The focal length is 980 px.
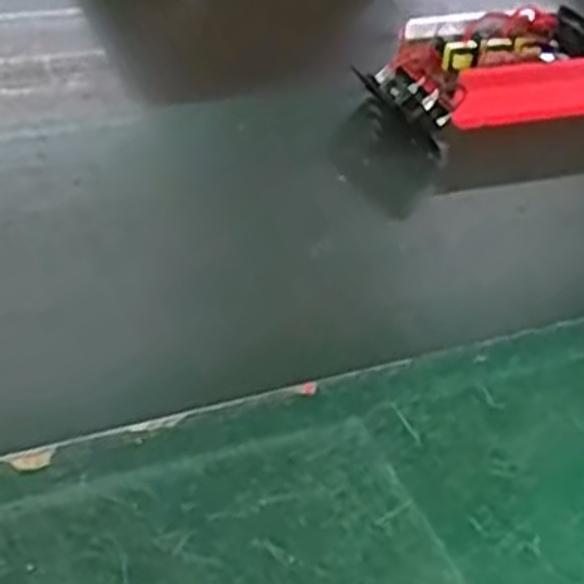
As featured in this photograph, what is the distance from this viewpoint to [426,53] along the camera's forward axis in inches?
40.71

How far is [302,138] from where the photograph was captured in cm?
95.8

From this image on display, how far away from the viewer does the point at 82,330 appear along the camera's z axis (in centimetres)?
78.0

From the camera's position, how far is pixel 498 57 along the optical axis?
3.330 ft

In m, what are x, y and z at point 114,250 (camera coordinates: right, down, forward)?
(-0.153, -0.036, 0.841)

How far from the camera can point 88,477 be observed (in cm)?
57.6

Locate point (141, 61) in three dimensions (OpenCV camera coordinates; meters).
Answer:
(-0.183, -0.280, 1.178)

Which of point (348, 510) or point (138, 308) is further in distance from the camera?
point (138, 308)

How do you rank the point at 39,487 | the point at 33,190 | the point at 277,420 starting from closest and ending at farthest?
1. the point at 39,487
2. the point at 277,420
3. the point at 33,190

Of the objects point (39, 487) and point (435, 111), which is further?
point (435, 111)

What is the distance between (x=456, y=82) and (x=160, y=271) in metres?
0.370

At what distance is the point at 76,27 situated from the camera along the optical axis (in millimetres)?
1074

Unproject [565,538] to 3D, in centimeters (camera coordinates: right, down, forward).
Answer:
(16.0, 14.4, 58.0)

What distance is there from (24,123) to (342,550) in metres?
0.573

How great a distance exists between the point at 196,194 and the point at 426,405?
34.2 centimetres

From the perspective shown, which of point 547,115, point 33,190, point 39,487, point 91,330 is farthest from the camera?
point 547,115

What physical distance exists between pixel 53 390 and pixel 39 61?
372mm

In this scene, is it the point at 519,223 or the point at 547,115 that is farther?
the point at 547,115

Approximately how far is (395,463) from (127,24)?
735 millimetres

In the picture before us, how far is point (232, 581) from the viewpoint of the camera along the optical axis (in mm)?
535

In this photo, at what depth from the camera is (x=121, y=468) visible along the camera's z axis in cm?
58.4

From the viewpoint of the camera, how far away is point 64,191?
86.2 cm

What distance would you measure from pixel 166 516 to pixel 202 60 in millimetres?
795
